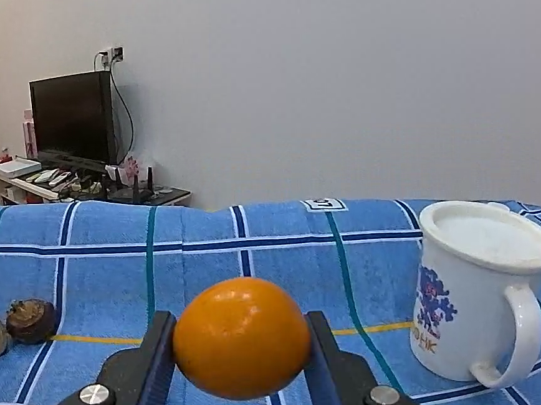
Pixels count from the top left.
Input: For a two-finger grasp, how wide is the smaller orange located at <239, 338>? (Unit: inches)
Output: Around 1.4 in.
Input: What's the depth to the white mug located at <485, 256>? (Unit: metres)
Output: Around 0.176 m.
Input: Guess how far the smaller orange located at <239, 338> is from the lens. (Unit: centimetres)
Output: Around 9.4 cm.
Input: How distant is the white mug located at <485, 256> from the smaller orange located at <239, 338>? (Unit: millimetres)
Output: Around 158 mm.
